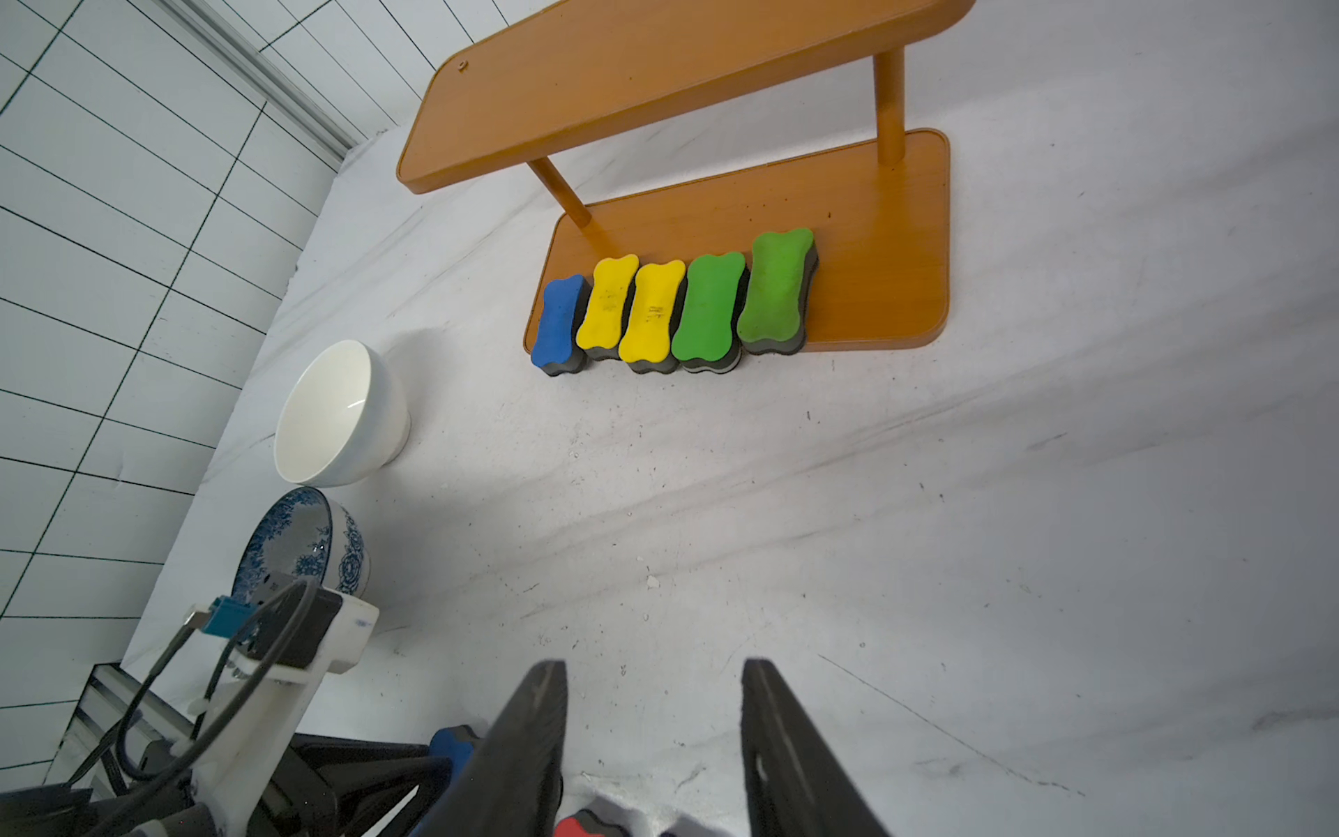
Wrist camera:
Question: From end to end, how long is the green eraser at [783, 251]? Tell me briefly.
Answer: Maybe 0.071 metres.

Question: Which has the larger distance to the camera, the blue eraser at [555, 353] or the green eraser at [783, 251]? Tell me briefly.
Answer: Looks like the blue eraser.

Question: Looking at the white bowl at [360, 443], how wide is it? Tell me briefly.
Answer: About 0.122 metres.

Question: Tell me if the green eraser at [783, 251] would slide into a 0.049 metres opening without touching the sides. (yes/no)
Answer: yes

